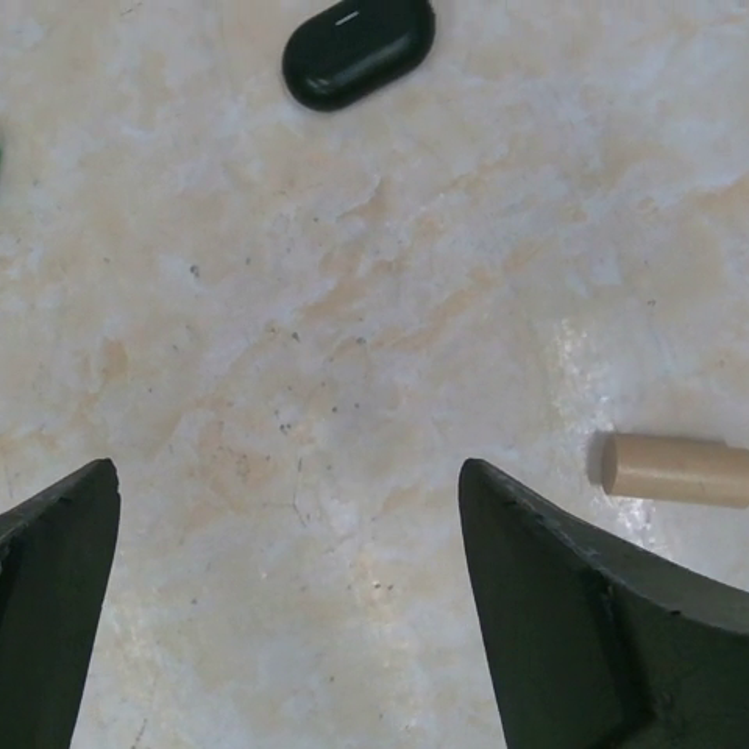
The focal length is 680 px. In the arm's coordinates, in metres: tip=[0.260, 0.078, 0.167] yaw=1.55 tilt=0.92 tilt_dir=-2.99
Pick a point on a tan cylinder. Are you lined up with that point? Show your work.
Tan cylinder: at (679, 468)
Where the gripper would land if lowered vertically: (368, 438)
Gap right in the image ≈ 0.121 m
Gap up in the image ≈ -0.008 m
Image right, in the arm's axes = (cos(yaw), sin(yaw)) = (cos(1.55), sin(1.55)) = (0.021, 1.000)
Image up, in the arm's axes = (-sin(yaw), cos(yaw)) = (-1.000, 0.021)
Move = gap right × image right + gap up × image up = 0.121 × (0.021, 1.000) + (-0.008) × (-1.000, 0.021) = (0.011, 0.121) m
Target = tip + move = (0.260, 0.078) + (0.011, 0.121) = (0.271, 0.199) m
Length of the move = √(0.011² + 0.121²) = 0.121 m
Lined up (within 0.02 m)? 0.121 ≥ 0.02, so no
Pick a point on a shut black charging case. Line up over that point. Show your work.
Shut black charging case: at (358, 50)
Where the gripper would land if lowered vertically: (368, 438)
Gap right in the image ≈ 0.000 m
Gap up in the image ≈ 0.160 m
Image right, in the arm's axes = (cos(yaw), sin(yaw)) = (cos(1.55), sin(1.55)) = (0.021, 1.000)
Image up, in the arm's axes = (-sin(yaw), cos(yaw)) = (-1.000, 0.021)
Move = gap right × image right + gap up × image up = 0.000 × (0.021, 1.000) + 0.160 × (-1.000, 0.021) = (-0.160, 0.003) m
Target = tip + move = (0.260, 0.078) + (-0.160, 0.003) = (0.100, 0.081) m
Length of the move = √((-0.160)² + 0.003²) = 0.160 m
Lined up before the move (within 0.02 m)? 0.160 ≥ 0.02, so no
